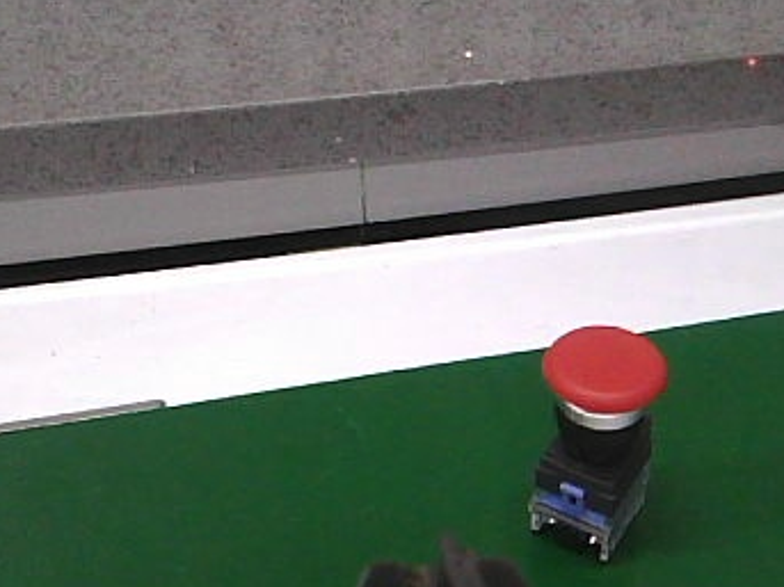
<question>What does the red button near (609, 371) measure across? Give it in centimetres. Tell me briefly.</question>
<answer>Looks like 3.8 cm.</answer>
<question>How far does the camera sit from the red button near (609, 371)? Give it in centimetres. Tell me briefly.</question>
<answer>34.8 cm from the camera.</answer>
